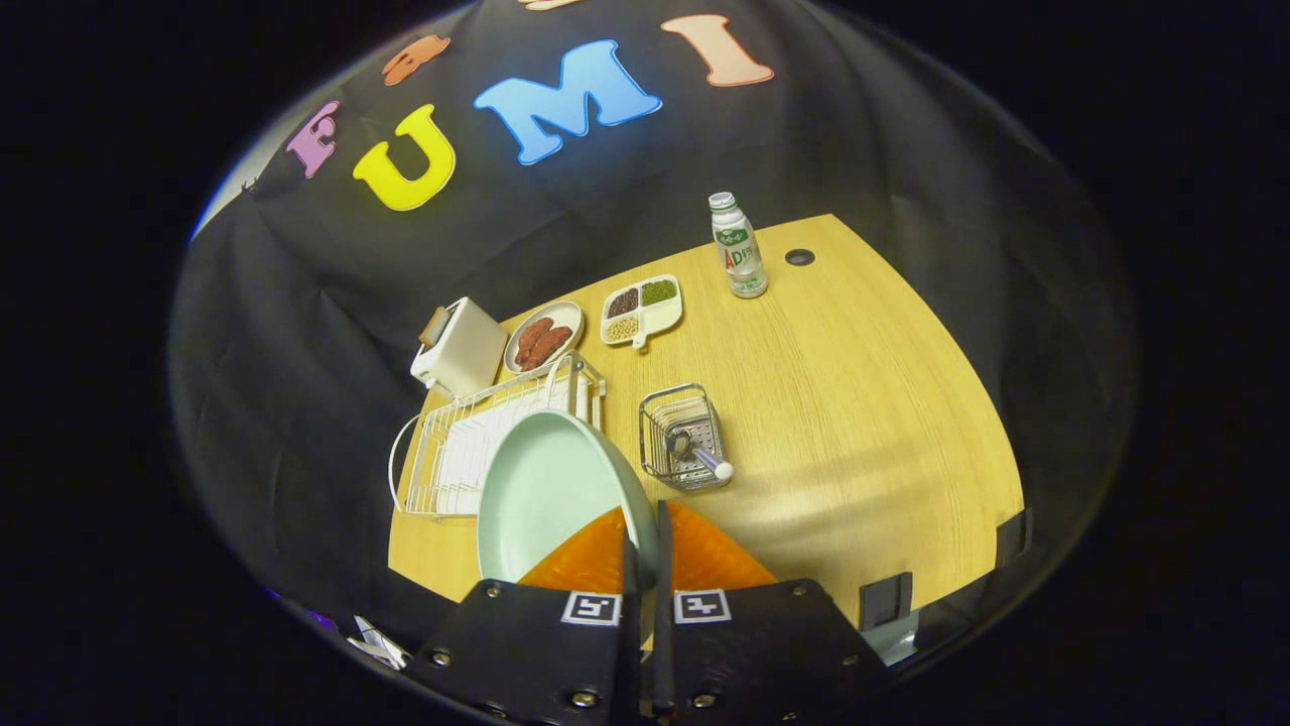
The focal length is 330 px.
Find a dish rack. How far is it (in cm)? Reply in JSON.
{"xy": [464, 430], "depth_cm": 58.7}
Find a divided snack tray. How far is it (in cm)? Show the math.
Position in the image: (656, 316)
Edges: (600, 331), (680, 297)
Span in pixels = sqrt((680 - 600)^2 + (331 - 297)^2) = 87 px
Real span ≈ 15.7 cm
Depth = focal length * real span / span in pixels = 330 * 15.7 / 87 = 59.6 cm
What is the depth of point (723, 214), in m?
0.387
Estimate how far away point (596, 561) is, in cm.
9.2
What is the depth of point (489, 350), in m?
0.657
